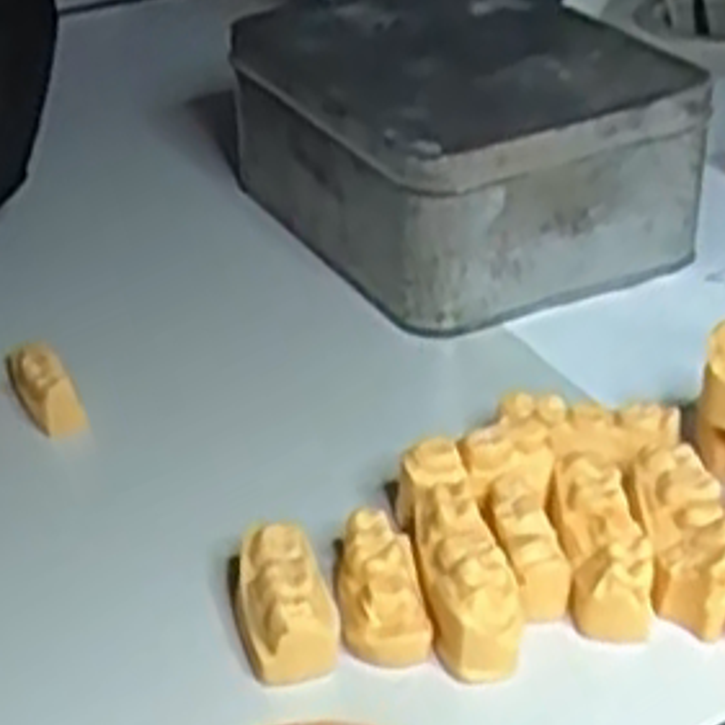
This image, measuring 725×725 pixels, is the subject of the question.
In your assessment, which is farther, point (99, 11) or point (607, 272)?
point (99, 11)

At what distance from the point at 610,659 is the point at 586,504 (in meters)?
0.03

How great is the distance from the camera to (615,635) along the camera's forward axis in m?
0.29

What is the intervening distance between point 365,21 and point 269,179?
0.05 metres

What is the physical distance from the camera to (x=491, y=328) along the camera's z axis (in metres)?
0.40

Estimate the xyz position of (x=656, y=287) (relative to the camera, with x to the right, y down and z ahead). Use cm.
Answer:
(7.9, -2.0, 41.6)

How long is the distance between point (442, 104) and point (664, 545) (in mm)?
140

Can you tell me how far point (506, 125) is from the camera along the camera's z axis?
1.256 feet

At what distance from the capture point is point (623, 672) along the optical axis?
29.4 centimetres

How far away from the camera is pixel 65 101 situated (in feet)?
1.48

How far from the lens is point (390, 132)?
1.253ft

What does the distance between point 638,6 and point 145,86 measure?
20.1cm

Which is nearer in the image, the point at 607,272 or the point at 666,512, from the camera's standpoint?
the point at 666,512

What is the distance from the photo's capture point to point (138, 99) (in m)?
0.51

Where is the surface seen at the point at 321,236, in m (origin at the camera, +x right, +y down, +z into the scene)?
(-0.012, -0.035, 0.429)

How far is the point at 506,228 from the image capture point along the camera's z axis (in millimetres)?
387

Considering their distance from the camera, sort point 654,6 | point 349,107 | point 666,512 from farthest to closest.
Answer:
1. point 654,6
2. point 349,107
3. point 666,512

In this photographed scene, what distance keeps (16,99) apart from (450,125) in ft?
0.41

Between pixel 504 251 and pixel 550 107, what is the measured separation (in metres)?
0.04

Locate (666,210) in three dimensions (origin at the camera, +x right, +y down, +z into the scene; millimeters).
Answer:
(81, -40, 412)

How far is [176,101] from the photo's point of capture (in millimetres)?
534

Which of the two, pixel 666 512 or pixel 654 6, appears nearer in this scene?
pixel 666 512

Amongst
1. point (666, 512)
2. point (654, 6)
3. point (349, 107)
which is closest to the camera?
point (666, 512)
